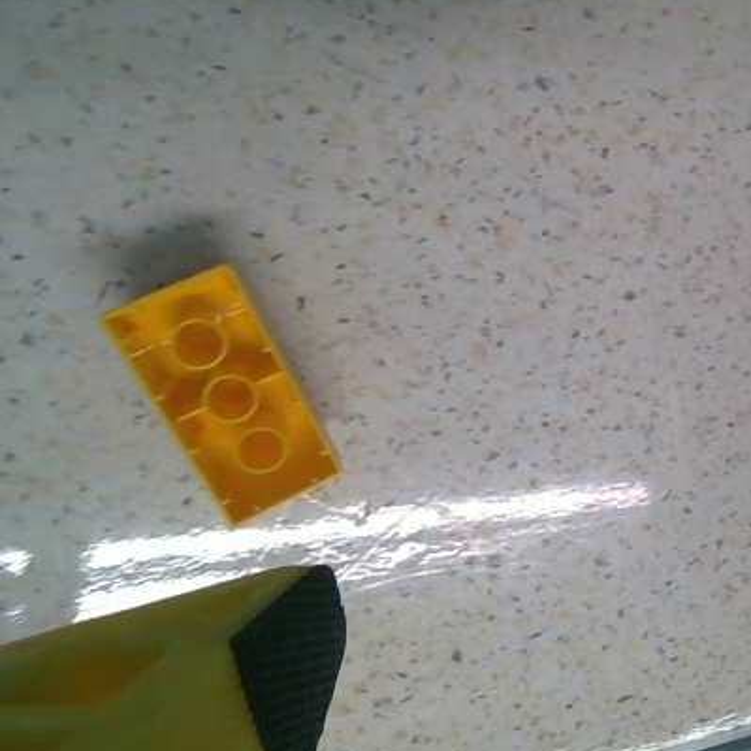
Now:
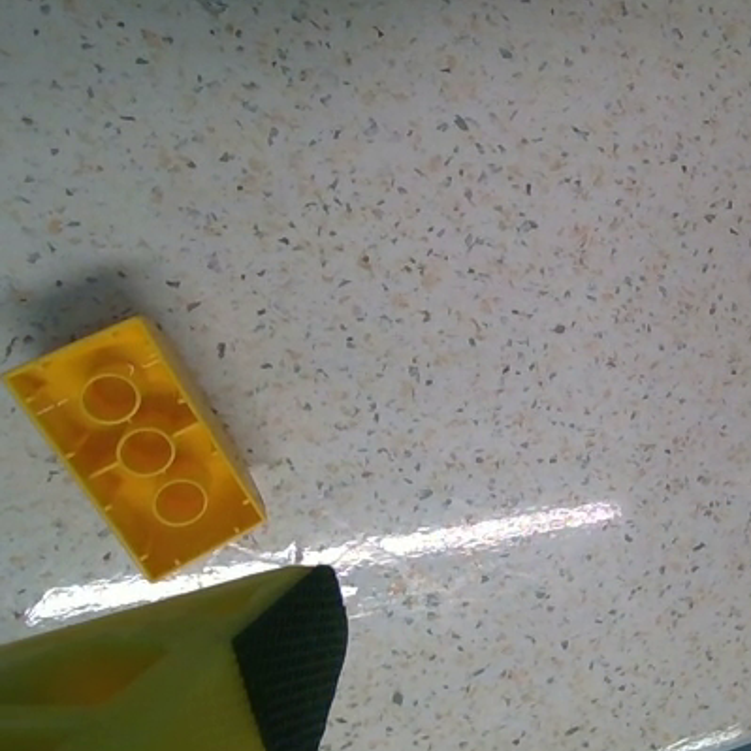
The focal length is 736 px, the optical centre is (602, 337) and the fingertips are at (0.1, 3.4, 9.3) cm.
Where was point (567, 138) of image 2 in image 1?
[645, 102]
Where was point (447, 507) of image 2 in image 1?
[512, 469]
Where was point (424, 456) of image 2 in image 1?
[492, 417]
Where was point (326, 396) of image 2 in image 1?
[400, 353]
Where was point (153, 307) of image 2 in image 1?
[238, 257]
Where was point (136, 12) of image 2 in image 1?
out of view
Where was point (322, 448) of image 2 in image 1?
[394, 405]
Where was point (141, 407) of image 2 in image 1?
[227, 354]
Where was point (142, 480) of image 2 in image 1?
[226, 427]
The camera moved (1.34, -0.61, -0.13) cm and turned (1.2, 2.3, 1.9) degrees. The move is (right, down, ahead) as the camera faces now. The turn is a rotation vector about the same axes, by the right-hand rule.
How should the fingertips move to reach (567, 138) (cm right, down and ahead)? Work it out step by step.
In image 1: (645, 102)
Lens distortion: small
With the camera's turn undone = (645, 102) rotated by (-1.2, -2.3, -1.9) degrees = (608, 118)
Shift in x = 608 - 567 = 41 px
Pixels from centre = 608 - 602 = 6 px
Depth = (focal length * move right - pixels from centre * move ahead) / shift = (736 * 1.34 - 6 * (-0.13)) / 41 = (986.24 - (-0.78)) / 41 = 987.02 / 41 = 24.1 cm
Right of the camera = (x - centre x) * depth / focal length = (567 - 602) * 24.1 / 736 = -1.1 cm
Down from the camera = (y - centre y) * depth / focal length = (138 - 337) * 24.1 / 736 = -6.5 cm
From the fingertips = (right, down, depth) - fingertips = (-1.1, -6.5, 24.1) - (0.1, 3.4, 9.3) = (-1.2, -9.9, 14.8) cm
Would the fingertips close on that exact spot? no
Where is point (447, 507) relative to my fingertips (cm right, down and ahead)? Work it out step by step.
In image 1: (512, 469)
Lens distortion: small
With the camera's turn undone = (512, 469) rotated by (-1.2, -2.3, -1.9) degrees = (486, 489)
Shift in x = 486 - 447 = 39 px
Pixels from centre = 486 - 602 = -116 px
Depth = (focal length * move right - pixels from centre * move ahead) / shift = (736 * 1.34 - (-116) * (-0.13)) / 39 = (986.24 - 15.08) / 39 = 971.16 / 39 = 24.9 cm
Right of the camera = (x - centre x) * depth / focal length = (447 - 602) * 24.9 / 736 = -5.2 cm
Down from the camera = (y - centre y) * depth / focal length = (507 - 337) * 24.9 / 736 = 5.8 cm
From the fingertips = (right, down, depth) - fingertips = (-5.2, 5.8, 24.9) - (0.1, 3.4, 9.3) = (-5.3, 2.4, 15.6) cm
Would the fingertips close on that exact spot? no
